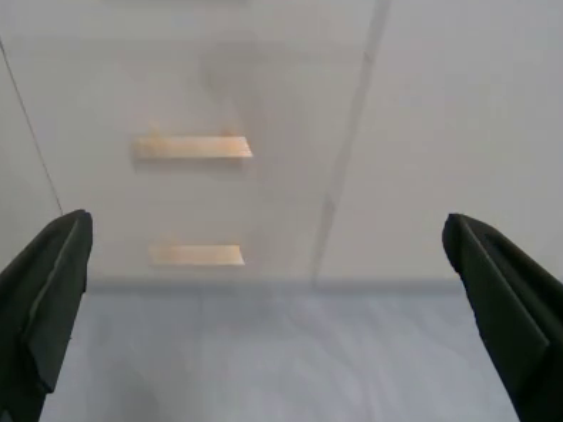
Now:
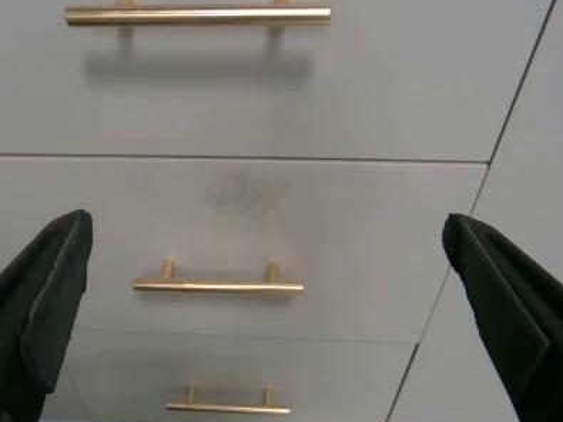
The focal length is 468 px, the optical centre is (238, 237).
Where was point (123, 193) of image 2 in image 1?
[134, 84]
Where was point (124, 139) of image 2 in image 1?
[138, 46]
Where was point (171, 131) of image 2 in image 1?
[169, 41]
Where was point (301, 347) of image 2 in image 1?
[249, 204]
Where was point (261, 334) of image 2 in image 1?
[222, 194]
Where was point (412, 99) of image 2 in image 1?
[312, 23]
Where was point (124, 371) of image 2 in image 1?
[122, 231]
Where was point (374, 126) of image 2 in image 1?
[291, 40]
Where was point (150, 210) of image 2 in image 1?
[151, 97]
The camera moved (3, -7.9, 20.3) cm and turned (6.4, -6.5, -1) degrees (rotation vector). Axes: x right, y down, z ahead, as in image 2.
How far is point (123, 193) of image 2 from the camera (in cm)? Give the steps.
Match in image 1: (134, 84)
Lens distortion: small
With the camera's turn undone = (134, 84) rotated by (-6.4, 6.5, 1) degrees = (193, 141)
Parallax in x = 193 - 123 = 70 px
Pixels from centre = 193 - 238 = -45 px
Depth = (focal length * move right - pixels from centre * move ahead) / parallax = (468 * 3 - (-45) * 20.3) / 70 = (1404 - (-913.5)) / 70 = 2317.5 / 70 = 33.1 cm
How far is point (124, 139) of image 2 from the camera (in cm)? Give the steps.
Match in image 1: (138, 46)
Lens distortion: small
With the camera's turn undone = (138, 46) rotated by (-6.4, 6.5, 1) degrees = (198, 106)
Parallax in x = 198 - 124 = 74 px
Pixels from centre = 198 - 238 = -40 px
Depth = (focal length * move right - pixels from centre * move ahead) / parallax = (468 * 3 - (-40) * 20.3) / 74 = (1404 - (-812)) / 74 = 2216 / 74 = 29.9 cm
